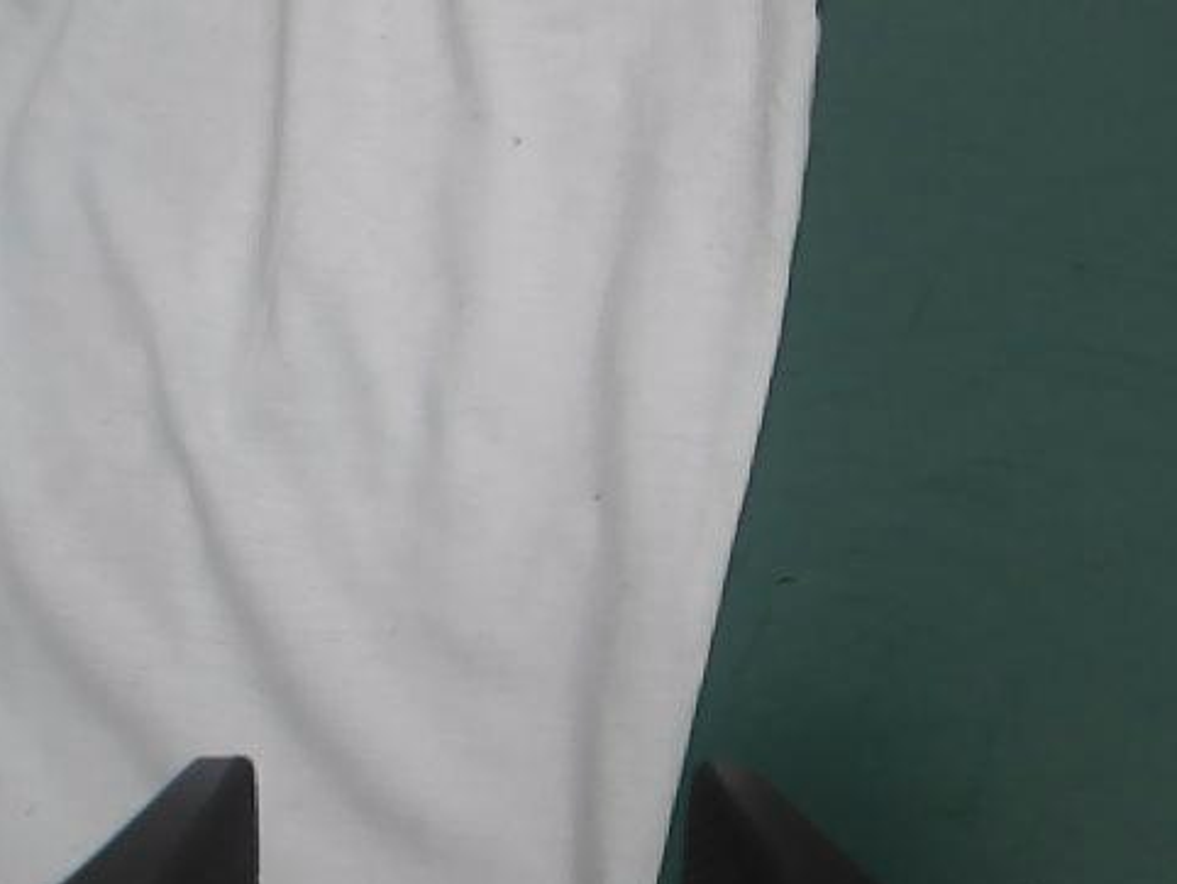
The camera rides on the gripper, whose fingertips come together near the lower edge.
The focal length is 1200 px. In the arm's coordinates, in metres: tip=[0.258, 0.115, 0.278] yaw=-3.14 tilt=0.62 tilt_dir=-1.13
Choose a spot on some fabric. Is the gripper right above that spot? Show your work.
Fabric: pixel (184, 379)
Going straight down, the gripper lands at: (680, 803)
Error right in the picture ≈ -0.146 m
Error up in the picture ≈ 0.121 m
Picture right, in the arm's axes = (cos(yaw), sin(yaw)) = (cos(-3.14), sin(-3.14)) = (-1.000, -0.002)
Picture up, in the arm's axes = (-sin(yaw), cos(yaw)) = (0.002, -1.000)
Move = error right × picture right + error up × picture up = -0.146 × (-1.000, -0.002) + 0.121 × (0.002, -1.000) = (0.146, -0.121) m
New position = tip + move = (0.258, 0.115) + (0.146, -0.121) = (0.404, -0.006) m
Length of the move = √(0.146² + (-0.121)²) = 0.190 m
Lined up (within 0.02 m)? 0.190 ≥ 0.02, so no
